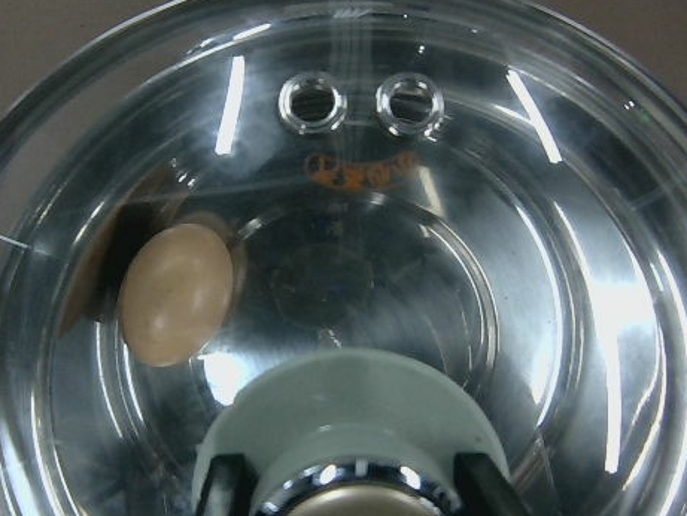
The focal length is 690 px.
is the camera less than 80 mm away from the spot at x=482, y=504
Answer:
nope
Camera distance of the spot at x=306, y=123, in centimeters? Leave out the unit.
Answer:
24.1
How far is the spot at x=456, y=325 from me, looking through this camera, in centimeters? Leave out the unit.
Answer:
29.3
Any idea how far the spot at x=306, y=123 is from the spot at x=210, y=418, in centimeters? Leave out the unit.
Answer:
13.6
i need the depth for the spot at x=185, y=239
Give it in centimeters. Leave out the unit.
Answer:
26.6
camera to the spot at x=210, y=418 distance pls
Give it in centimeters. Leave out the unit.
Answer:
29.6
